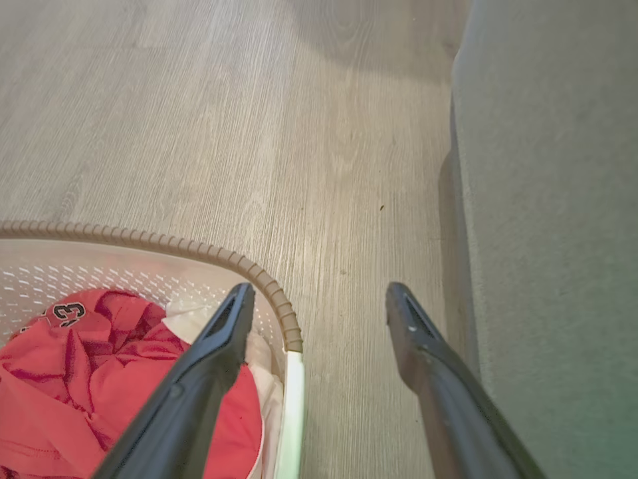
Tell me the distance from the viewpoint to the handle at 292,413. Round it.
16 centimetres
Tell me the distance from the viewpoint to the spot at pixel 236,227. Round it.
37 centimetres
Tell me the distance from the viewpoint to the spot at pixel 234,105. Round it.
45 centimetres
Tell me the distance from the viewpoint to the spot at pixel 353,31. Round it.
50 centimetres
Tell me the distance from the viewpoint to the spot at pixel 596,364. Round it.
13 centimetres
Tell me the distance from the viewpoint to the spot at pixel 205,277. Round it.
23 centimetres
